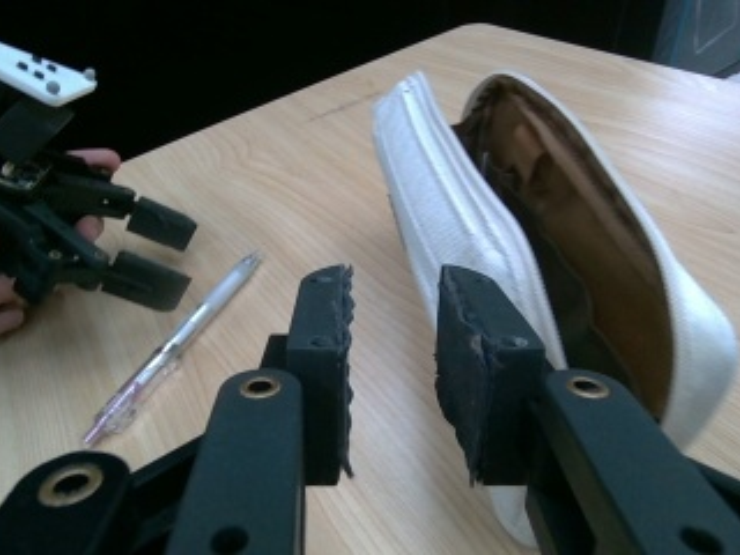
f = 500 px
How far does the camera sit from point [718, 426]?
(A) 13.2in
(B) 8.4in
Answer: (B) 8.4in
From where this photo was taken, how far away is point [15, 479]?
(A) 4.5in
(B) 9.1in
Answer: (B) 9.1in
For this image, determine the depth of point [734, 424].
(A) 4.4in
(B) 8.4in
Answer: (B) 8.4in
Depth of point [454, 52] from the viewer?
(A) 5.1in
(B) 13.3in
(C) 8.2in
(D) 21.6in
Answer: (D) 21.6in
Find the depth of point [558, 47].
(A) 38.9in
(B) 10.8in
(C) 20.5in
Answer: (C) 20.5in
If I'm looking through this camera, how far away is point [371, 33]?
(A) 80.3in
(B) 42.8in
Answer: (B) 42.8in
